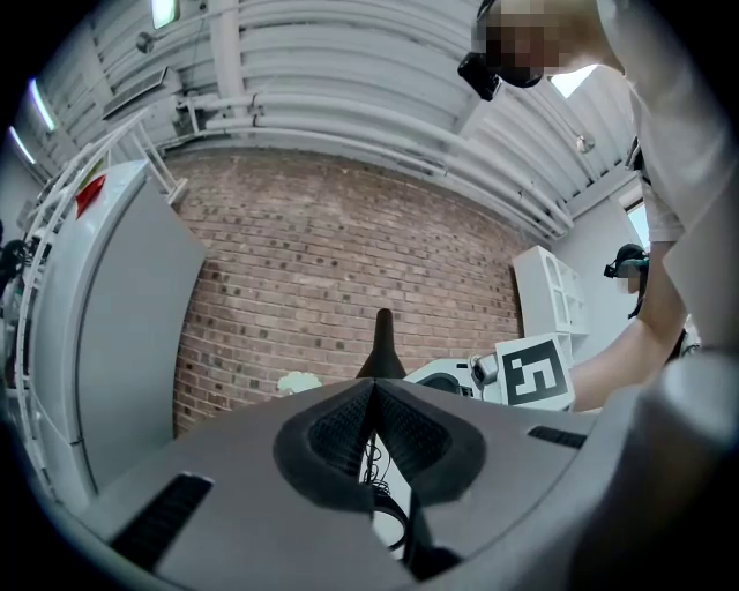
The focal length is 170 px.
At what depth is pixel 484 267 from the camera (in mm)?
1194

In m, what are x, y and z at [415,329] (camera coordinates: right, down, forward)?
(0.233, 0.195, 0.907)

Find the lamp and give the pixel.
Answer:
(382,345)

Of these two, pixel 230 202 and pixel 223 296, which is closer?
pixel 223 296

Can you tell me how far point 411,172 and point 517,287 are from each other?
135.9cm

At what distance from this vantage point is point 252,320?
0.72 metres

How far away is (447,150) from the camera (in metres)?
1.08

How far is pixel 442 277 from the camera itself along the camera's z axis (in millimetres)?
1055

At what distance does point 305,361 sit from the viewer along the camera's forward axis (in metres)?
0.73

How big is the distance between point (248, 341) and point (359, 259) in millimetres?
693

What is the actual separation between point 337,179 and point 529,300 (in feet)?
5.46

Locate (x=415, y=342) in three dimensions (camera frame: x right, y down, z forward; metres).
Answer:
(0.230, 0.260, 0.886)

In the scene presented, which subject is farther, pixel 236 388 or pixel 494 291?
pixel 494 291

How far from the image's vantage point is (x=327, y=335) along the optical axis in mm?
790

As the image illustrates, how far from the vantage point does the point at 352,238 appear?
97.2 centimetres

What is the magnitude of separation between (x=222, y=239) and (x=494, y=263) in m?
1.90

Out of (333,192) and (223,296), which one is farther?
(333,192)

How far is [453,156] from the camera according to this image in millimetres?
1103
